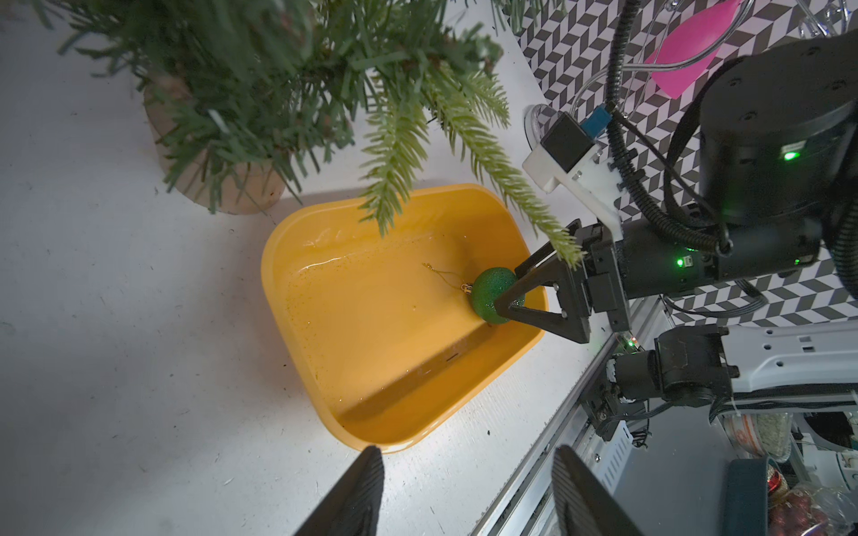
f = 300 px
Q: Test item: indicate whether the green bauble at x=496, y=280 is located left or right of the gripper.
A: Hmm, right.
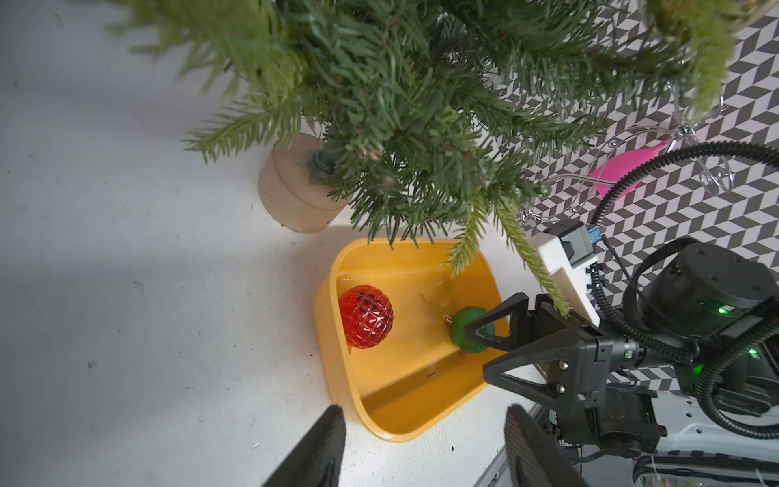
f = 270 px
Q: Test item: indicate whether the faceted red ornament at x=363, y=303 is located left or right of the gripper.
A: Hmm, left.
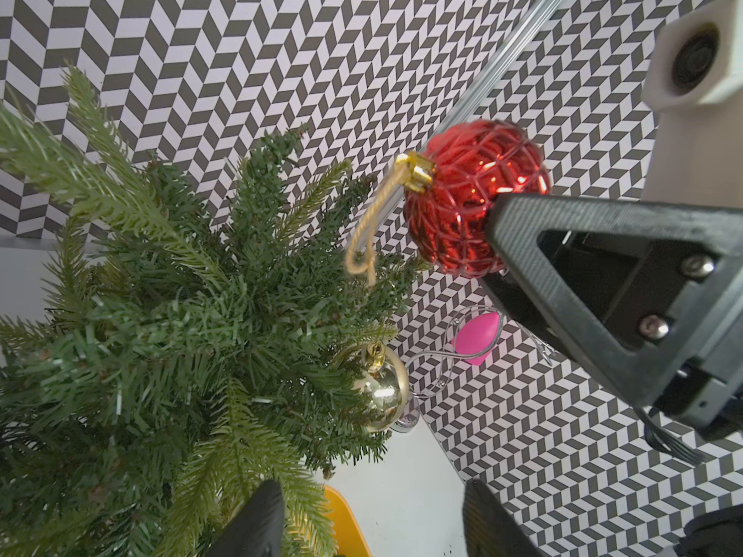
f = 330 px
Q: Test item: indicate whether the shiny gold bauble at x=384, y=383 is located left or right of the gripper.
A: Hmm, right.
